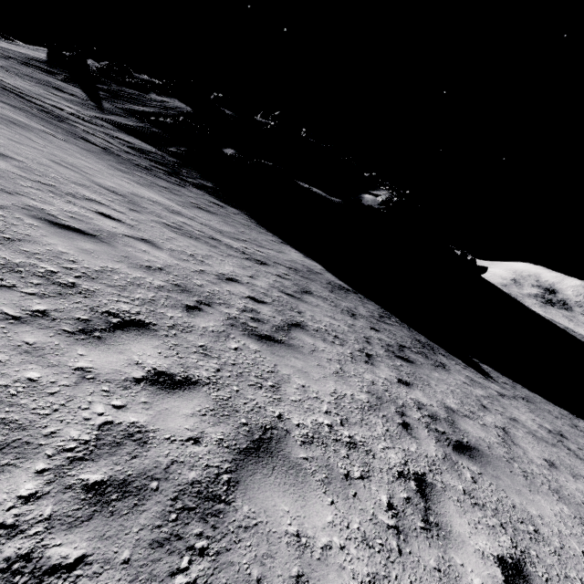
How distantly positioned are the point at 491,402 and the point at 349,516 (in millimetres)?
9950

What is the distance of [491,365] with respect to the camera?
16844mm

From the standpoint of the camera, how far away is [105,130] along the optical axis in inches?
802

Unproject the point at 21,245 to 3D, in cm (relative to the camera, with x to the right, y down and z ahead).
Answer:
(-369, -64, 398)

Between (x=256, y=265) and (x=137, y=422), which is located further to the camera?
(x=256, y=265)

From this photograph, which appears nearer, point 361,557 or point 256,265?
point 361,557

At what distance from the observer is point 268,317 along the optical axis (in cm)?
646

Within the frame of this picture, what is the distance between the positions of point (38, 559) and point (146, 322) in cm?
266

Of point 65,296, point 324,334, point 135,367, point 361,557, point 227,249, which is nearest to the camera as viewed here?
point 361,557

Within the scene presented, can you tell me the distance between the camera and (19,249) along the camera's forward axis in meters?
3.86

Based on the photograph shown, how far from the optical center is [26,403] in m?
2.08

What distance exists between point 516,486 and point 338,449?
3945 millimetres

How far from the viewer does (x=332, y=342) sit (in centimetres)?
714

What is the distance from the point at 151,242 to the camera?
7.03 metres

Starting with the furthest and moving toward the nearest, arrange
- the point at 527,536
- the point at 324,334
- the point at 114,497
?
the point at 324,334 > the point at 527,536 > the point at 114,497

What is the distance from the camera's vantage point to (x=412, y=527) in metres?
2.90

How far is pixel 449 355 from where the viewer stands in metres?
14.3

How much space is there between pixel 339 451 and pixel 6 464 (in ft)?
9.68

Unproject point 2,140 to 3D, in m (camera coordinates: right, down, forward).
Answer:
(-8.18, -4.29, 8.24)

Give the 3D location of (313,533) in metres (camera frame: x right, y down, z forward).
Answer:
(0.17, 1.90, 2.30)

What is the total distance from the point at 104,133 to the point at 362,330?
2128 centimetres

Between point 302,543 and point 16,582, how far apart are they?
167 cm

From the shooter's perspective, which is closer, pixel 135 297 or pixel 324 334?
pixel 135 297
